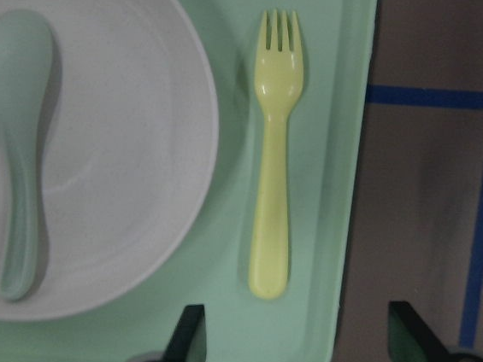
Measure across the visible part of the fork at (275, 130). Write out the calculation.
True size: about 17.4 cm
Endpoints: (267, 299), (282, 11)
Apparent size = sqrt((282 - 267)^2 + (299 - 11)^2) = 288 px
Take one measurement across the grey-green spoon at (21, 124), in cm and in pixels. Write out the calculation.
True size: about 17.0 cm
Endpoints: (21, 10), (21, 297)
Apparent size = 297 - 10 = 287 px
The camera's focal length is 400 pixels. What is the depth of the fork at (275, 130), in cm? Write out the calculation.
Depth = focal length * true size / apparent size = 400 * 17.4 / 288 = 24.2 cm
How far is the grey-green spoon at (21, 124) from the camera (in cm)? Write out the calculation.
Depth = focal length * true size / apparent size = 400 * 17.0 / 287 = 23.7 cm
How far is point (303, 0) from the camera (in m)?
0.241
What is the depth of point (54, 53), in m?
0.238
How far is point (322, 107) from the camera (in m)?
0.246
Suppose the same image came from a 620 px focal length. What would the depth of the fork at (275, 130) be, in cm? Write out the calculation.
Depth = focal length * true size / apparent size = 620 * 17.4 / 288 = 37.5 cm
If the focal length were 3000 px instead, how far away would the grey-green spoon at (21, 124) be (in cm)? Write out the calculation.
Depth = focal length * true size / apparent size = 3000 * 17.0 / 287 = 177.7 cm
